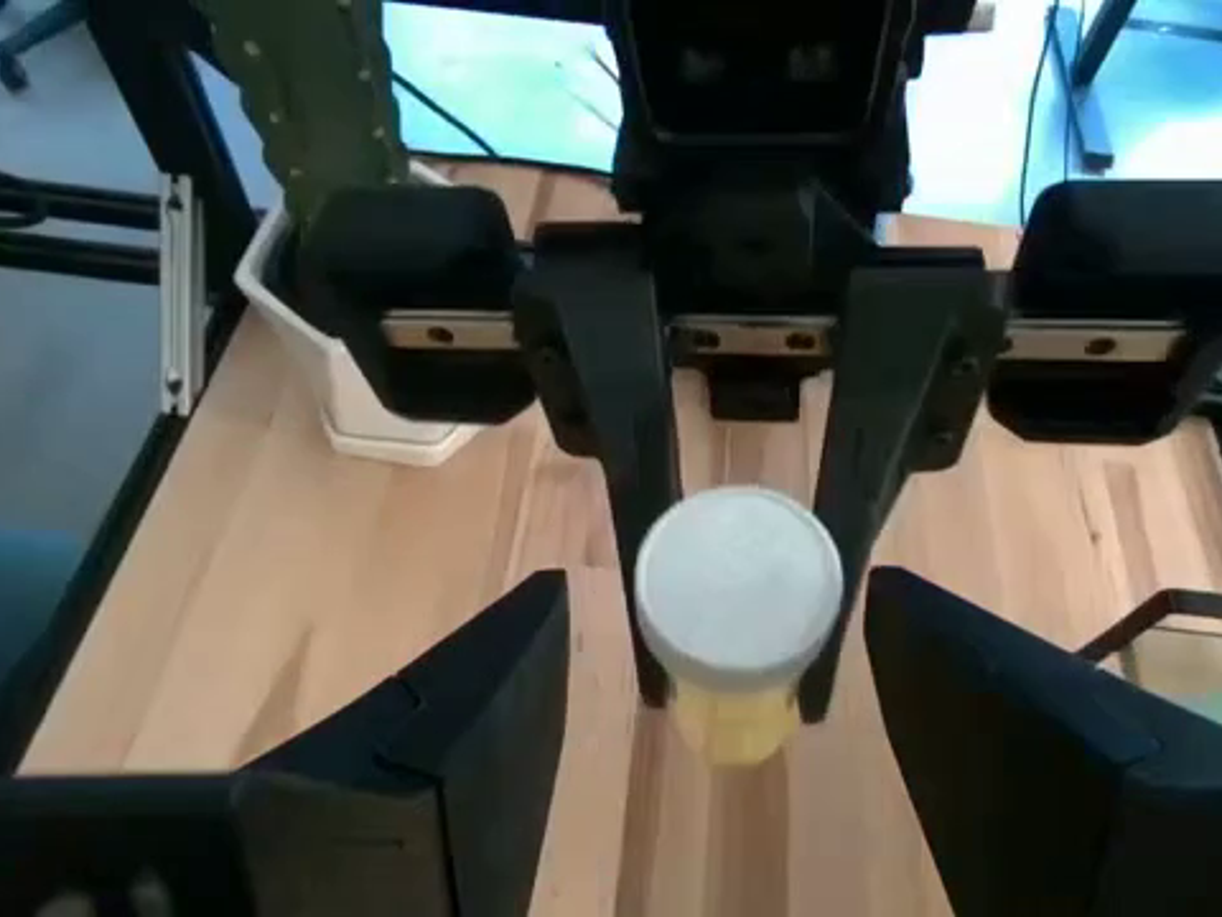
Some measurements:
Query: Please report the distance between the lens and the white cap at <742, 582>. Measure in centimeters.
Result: 10
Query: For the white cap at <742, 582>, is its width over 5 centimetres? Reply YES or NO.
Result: NO
